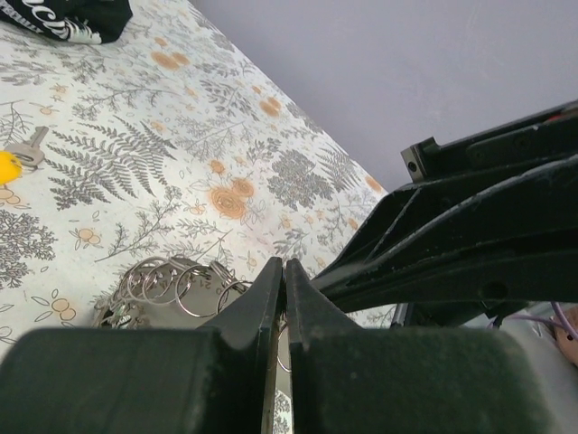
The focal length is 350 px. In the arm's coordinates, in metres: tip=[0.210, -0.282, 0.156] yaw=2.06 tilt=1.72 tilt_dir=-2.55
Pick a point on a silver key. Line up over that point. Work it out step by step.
Silver key: at (29, 153)
Going straight down, the gripper lands at: (155, 390)
Error right in the picture ≈ -0.151 m
Error up in the picture ≈ 0.146 m
Picture right, in the arm's axes = (cos(yaw), sin(yaw)) = (cos(2.06), sin(2.06)) = (-0.470, 0.883)
Picture up, in the arm's axes = (-sin(yaw), cos(yaw)) = (-0.883, -0.470)
Move = error right × picture right + error up × picture up = -0.151 × (-0.470, 0.883) + 0.146 × (-0.883, -0.470) = (-0.058, -0.202) m
Goal = tip + move = (0.210, -0.282) + (-0.058, -0.202) = (0.152, -0.484) m
Distance to move = √((-0.058)² + (-0.202)²) = 0.210 m
Lined up before the move (within 0.02 m)? 0.210 ≥ 0.02, so no
